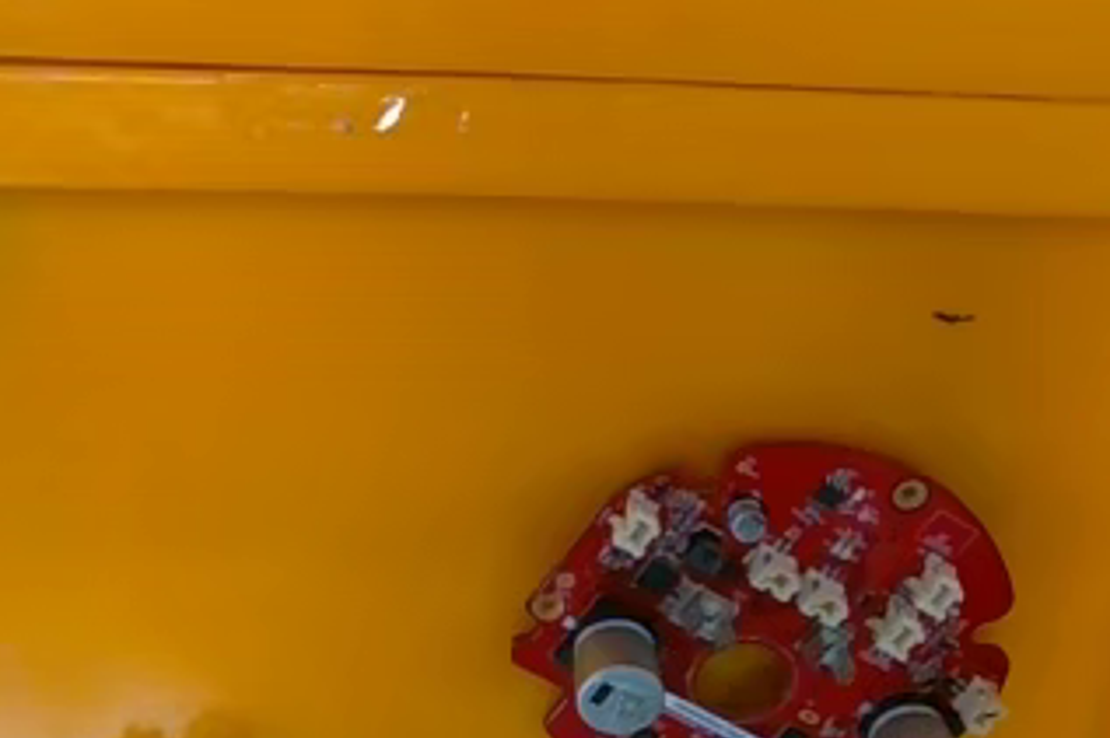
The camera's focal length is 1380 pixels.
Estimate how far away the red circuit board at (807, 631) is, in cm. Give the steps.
True size: about 8.7 cm
Endpoints: (523, 631), (978, 631)
Size in the image = 978 - 523 = 455 px
Depth = focal length * true size / size in the image = 1380 * 8.7 / 455 = 26.4 cm
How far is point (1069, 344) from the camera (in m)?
0.258
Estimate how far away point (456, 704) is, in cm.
27.5
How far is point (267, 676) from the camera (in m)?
0.270
